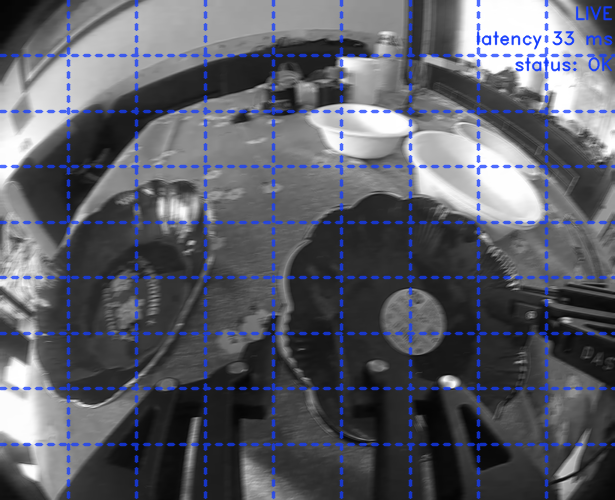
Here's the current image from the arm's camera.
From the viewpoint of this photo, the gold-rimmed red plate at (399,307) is 14.4 centimeters away.
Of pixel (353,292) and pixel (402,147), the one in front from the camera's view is pixel (353,292).
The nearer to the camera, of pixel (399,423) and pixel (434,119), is pixel (399,423).
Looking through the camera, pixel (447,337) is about 13.0 centimeters away.
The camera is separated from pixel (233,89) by 108.3 centimeters.
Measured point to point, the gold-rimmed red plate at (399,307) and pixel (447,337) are 4.1 centimeters apart.
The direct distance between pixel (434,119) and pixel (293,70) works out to 85.7 centimeters.
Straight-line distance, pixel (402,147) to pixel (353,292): 25.5 centimeters.
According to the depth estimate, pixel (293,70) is 86.9 centimeters from the camera.
